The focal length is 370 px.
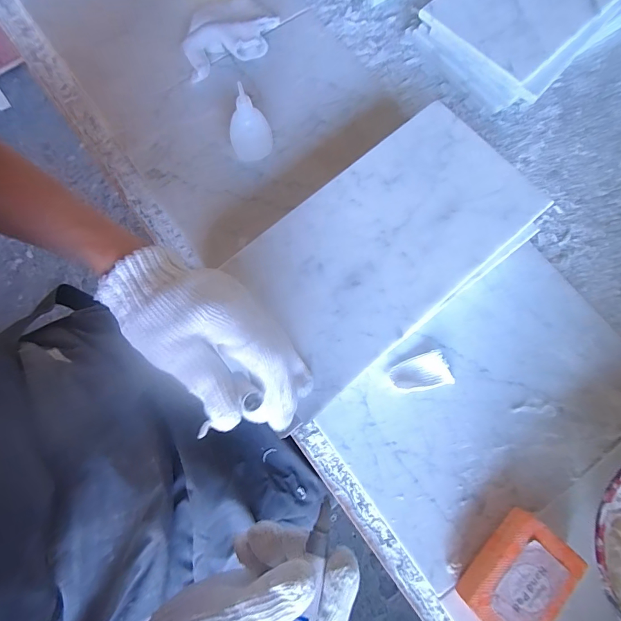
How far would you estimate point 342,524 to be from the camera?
108.0cm

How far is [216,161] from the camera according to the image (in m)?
0.440

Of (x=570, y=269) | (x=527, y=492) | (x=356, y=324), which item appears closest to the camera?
(x=356, y=324)

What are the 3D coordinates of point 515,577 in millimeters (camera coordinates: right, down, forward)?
(168, 219, 306)

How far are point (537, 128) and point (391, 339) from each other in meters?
0.359

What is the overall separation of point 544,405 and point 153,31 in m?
0.645

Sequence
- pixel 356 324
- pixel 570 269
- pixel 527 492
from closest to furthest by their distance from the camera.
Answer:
1. pixel 356 324
2. pixel 527 492
3. pixel 570 269

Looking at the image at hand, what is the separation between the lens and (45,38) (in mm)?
501

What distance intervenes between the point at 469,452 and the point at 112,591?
1.099 feet

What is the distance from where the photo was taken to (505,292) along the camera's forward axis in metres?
0.398

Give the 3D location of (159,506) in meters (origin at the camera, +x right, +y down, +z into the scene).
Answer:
(-0.142, 0.185, 0.352)

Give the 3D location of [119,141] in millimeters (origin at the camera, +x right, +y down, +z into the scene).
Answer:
(-229, -204, 450)

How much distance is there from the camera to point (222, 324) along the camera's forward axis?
0.751ft

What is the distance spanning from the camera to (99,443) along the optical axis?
0.313 m

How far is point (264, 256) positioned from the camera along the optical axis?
0.335 m

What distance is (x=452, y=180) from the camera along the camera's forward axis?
13.99 inches

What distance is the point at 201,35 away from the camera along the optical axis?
1.469 feet

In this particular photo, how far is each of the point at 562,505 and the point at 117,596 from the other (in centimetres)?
40.5

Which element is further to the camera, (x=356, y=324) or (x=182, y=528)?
(x=182, y=528)

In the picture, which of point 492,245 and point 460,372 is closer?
point 492,245

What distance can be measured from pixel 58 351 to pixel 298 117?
380 mm

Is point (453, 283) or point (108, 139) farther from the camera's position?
point (108, 139)

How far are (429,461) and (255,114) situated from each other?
384 millimetres
